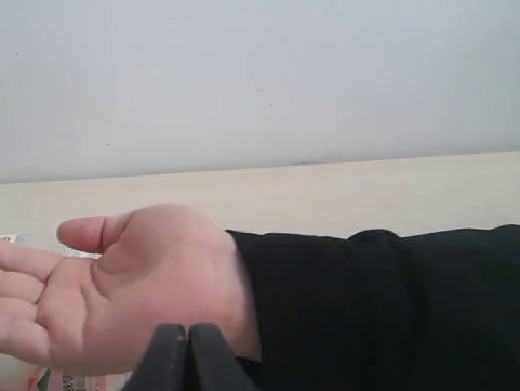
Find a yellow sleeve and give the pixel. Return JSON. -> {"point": null}
